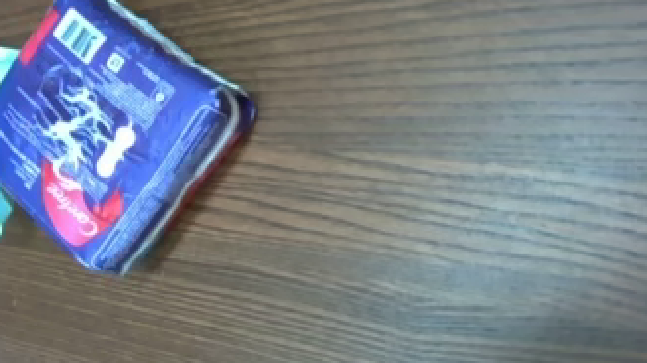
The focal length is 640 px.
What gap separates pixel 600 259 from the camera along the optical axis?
0.309 meters

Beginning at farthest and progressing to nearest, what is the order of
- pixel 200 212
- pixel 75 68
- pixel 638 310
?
pixel 200 212 → pixel 75 68 → pixel 638 310

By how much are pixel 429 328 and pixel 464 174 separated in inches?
3.24

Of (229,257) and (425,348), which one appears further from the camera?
(229,257)

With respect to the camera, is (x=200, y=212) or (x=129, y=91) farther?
(x=200, y=212)

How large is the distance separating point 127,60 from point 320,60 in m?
0.107

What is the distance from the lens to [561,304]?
0.313 metres

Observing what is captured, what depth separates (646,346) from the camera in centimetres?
29.8

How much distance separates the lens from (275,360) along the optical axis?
359 mm

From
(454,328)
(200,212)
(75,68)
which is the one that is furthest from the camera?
(200,212)

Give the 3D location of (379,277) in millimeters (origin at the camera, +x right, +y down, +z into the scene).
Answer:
(30, 52, 345)

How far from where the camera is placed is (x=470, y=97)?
0.340 metres

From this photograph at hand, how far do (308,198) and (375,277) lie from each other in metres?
0.059

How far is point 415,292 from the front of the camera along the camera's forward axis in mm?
337

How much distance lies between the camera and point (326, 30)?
372 mm

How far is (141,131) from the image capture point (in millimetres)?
335

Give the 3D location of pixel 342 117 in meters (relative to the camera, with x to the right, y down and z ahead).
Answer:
(0.011, -0.036, 0.363)

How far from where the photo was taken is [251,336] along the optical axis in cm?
36.5

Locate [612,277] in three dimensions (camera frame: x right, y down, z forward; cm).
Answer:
(13.9, 4.6, 30.6)

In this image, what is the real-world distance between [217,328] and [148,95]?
139 millimetres

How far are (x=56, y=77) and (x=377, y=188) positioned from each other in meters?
0.190

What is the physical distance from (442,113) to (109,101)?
17.9 cm

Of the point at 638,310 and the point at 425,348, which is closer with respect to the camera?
the point at 638,310
